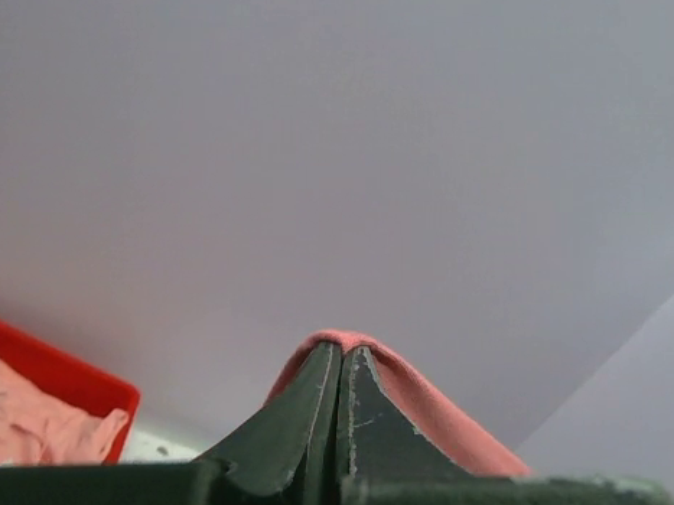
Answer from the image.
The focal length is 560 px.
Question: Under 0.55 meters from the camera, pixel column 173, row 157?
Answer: no

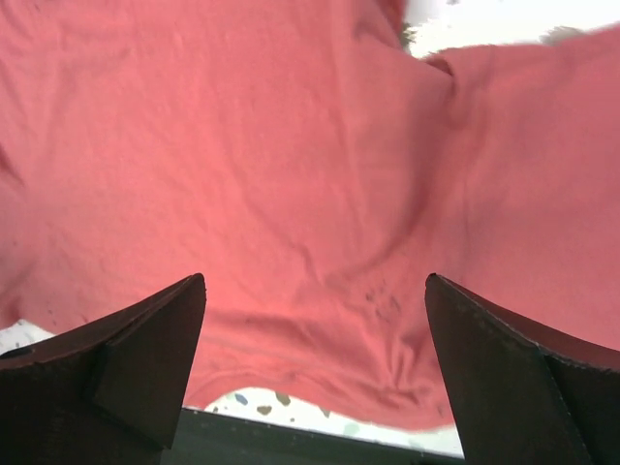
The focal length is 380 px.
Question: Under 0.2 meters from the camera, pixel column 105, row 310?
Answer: no

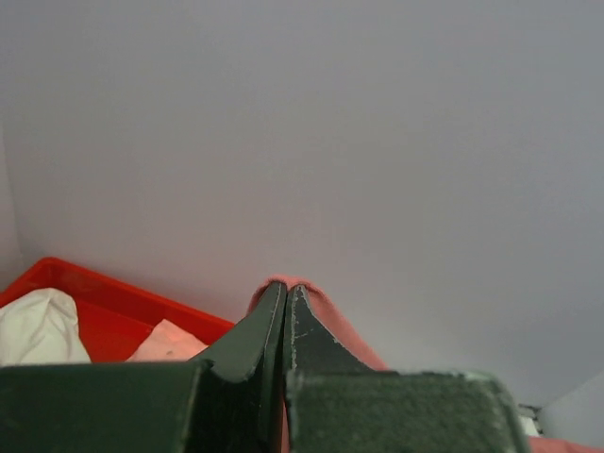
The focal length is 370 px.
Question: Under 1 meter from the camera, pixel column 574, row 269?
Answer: yes

